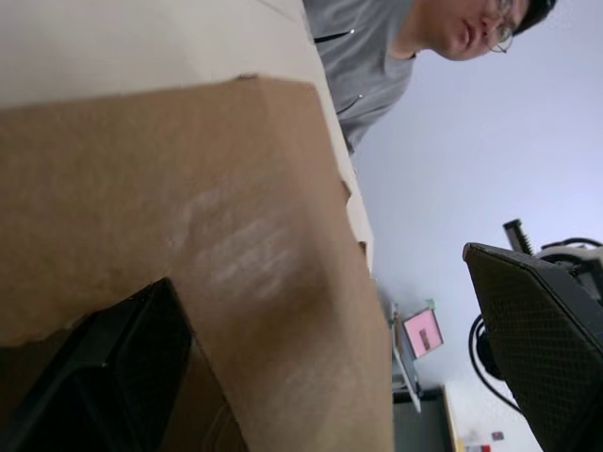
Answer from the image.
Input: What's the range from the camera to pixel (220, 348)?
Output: 8.9 centimetres
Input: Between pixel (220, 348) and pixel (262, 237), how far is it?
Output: 3.0 centimetres
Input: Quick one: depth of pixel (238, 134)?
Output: 10.3 centimetres
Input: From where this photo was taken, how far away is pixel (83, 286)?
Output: 7.2 centimetres
